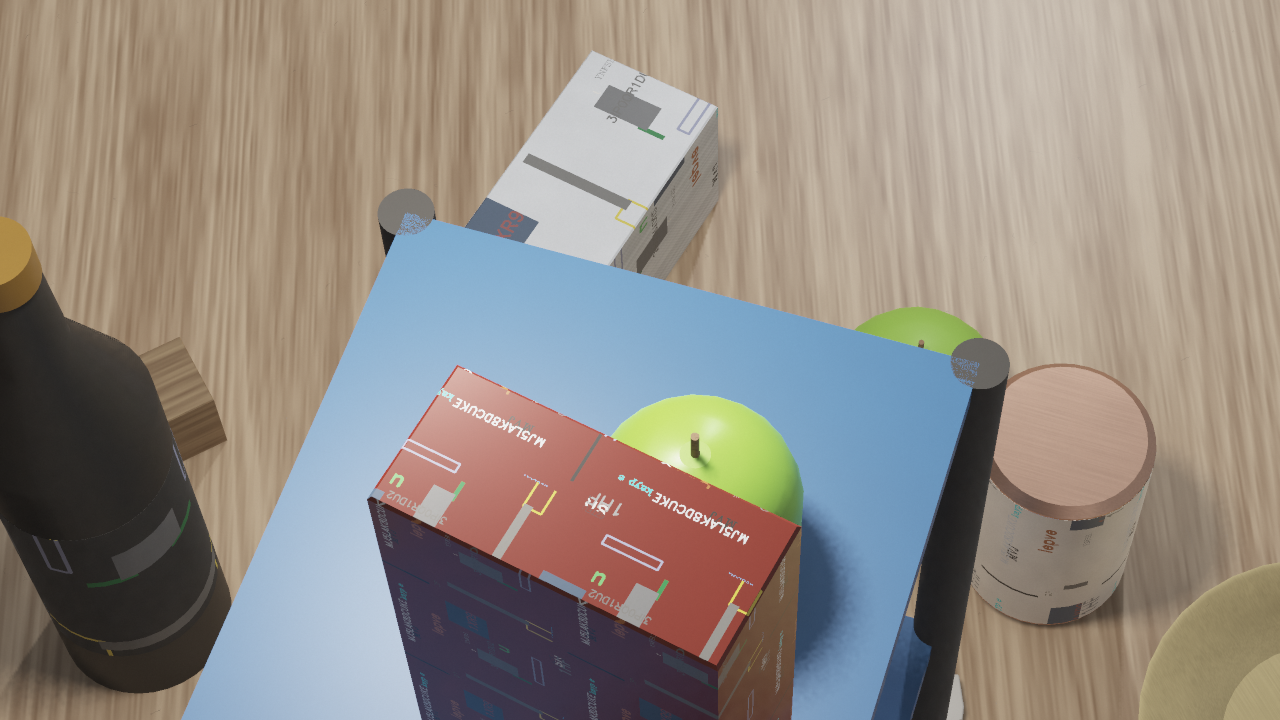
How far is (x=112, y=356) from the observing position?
1.031 meters

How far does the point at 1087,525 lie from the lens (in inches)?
43.64

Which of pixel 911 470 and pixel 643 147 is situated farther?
pixel 643 147

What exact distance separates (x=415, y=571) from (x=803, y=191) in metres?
0.730

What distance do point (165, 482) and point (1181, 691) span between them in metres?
0.442

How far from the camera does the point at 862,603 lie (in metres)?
0.779

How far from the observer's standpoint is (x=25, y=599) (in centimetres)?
121.5

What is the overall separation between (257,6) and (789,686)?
810 millimetres

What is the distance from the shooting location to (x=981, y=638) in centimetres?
119.3

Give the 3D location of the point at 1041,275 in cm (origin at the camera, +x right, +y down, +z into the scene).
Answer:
(19.2, -4.0, 128.7)

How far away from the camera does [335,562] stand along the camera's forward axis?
0.790m

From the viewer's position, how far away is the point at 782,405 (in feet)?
2.666

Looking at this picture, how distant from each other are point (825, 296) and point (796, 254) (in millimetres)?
27

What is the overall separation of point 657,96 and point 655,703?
2.231ft

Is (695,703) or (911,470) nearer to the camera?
(695,703)

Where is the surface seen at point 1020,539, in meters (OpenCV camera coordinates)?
(0.159, 0.075, 1.130)

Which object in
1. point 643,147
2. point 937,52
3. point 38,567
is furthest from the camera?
point 937,52

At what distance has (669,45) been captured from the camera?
1.363m

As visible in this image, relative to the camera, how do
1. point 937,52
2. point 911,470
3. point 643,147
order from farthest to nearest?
point 937,52
point 643,147
point 911,470

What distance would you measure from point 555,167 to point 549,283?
400mm

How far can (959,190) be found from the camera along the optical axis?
131.3 centimetres

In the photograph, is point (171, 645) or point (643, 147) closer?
point (171, 645)

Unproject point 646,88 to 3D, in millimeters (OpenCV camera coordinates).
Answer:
(3, -126, 1252)
